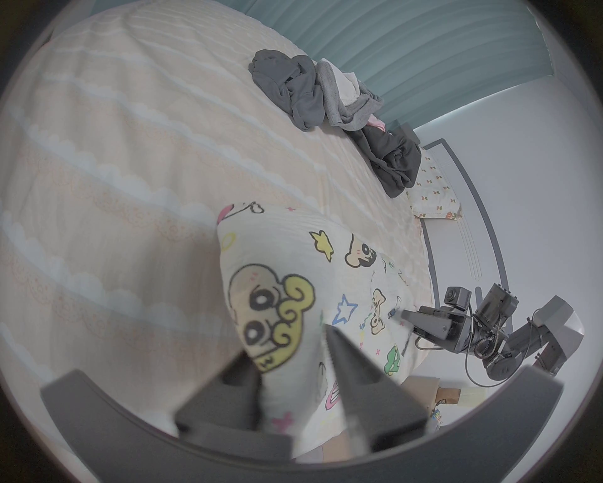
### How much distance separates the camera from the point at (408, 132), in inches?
45.8 inches.

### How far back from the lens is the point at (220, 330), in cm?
10.2 centimeters.

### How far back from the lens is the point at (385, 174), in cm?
47.8 centimeters.

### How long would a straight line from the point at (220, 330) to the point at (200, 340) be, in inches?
0.6 inches.

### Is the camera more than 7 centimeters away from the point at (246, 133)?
Yes.

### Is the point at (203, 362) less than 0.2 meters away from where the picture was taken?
Yes.

